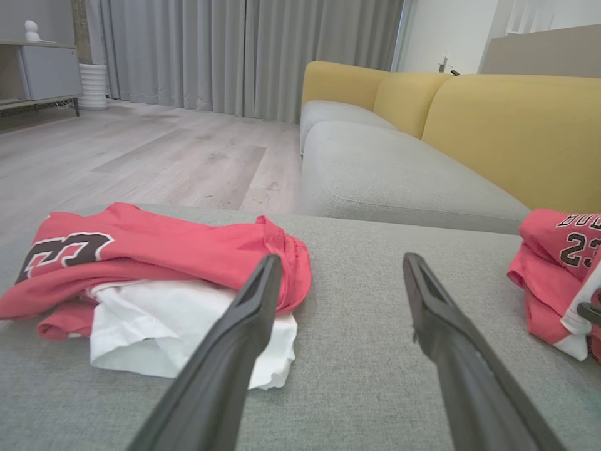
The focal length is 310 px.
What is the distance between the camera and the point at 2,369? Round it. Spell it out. nineteen centimetres
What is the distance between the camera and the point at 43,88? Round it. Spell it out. two hundred sixteen centimetres
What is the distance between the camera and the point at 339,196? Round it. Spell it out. sixty-five centimetres
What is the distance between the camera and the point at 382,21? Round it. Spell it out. three hundred fourteen centimetres
